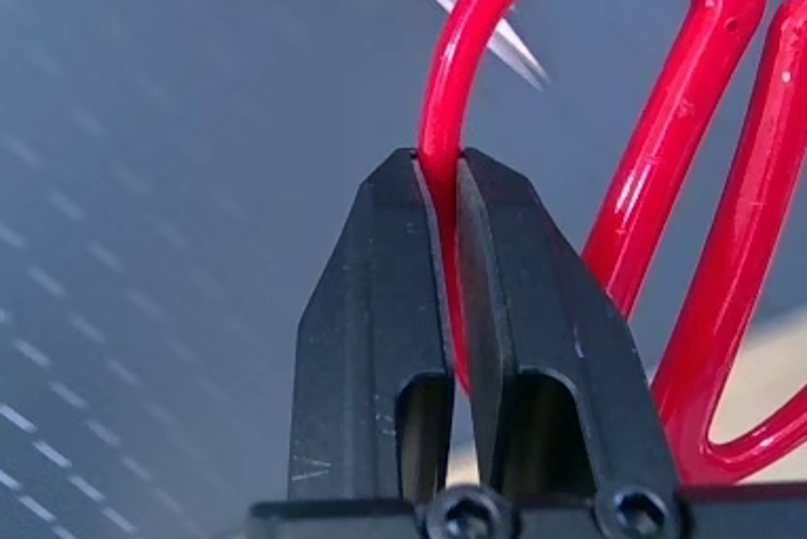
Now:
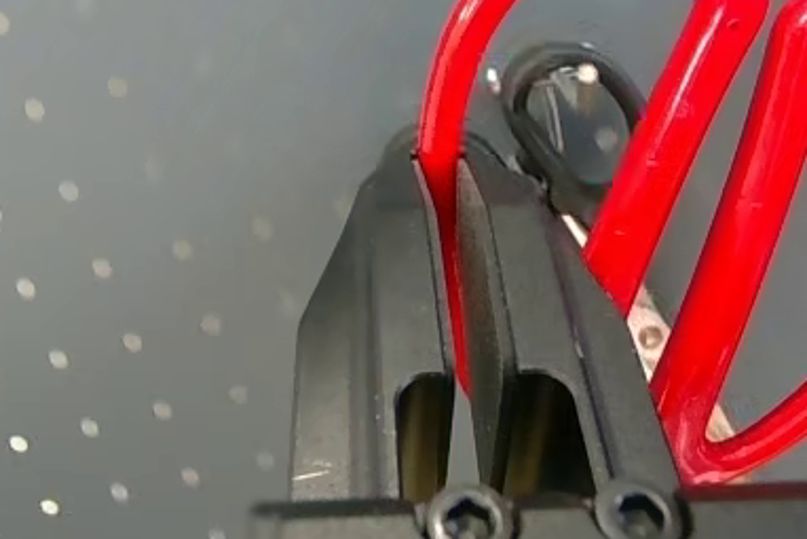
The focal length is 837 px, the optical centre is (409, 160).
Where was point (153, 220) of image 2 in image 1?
out of view
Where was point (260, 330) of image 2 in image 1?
[64, 1]
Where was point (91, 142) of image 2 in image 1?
out of view
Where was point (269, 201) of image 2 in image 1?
out of view
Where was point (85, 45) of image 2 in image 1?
out of view
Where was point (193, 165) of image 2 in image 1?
out of view
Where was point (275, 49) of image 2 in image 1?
out of view
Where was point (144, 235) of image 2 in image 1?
out of view
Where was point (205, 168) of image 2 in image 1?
out of view
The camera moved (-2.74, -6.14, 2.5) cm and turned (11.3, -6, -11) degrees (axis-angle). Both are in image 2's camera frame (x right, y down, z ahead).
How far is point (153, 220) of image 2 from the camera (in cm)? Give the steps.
Match in image 1: out of view, so can't triangulate
Depth ~ 22.7 cm
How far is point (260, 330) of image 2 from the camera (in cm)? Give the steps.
Match in image 1: (64, 1)
Lens distortion: small
Without the rotation = (64, 1) rotated by (-11.3, 6, 11) degrees = (188, 119)
Disparity in y = 119 - 330 = -211 px
Pixels from centre = 119 - 160 = -41 px
Depth = (focal length * move down - pixels from centre * move ahead) / disparity = (837 * (-6.14) - (-41) * 2.5) / (-211) = (-5139.18 - (-102.5)) / (-211) = -5036.68 / (-211) = 23.9 cm
